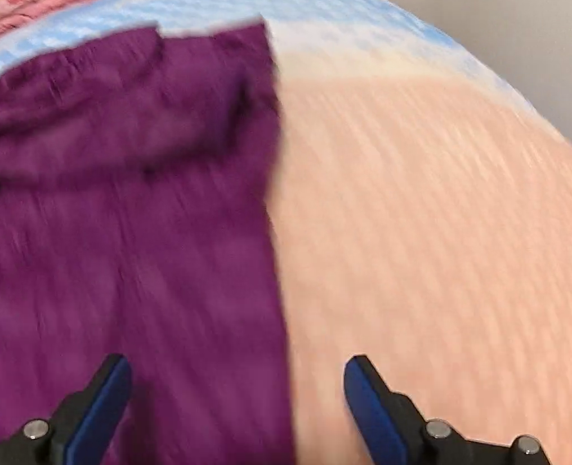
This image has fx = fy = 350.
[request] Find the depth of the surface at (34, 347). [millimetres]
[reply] The camera is 119 mm from the surface at (34, 347).
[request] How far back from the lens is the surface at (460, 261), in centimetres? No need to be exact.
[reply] Estimated at 17 cm.
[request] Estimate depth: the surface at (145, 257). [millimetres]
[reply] Close to 154 mm.
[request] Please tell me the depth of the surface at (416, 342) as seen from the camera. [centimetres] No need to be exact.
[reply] Close to 14 cm.
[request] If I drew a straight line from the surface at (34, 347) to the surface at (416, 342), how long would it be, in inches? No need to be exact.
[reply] Best guess: 7 in.
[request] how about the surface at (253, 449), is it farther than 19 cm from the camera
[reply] no
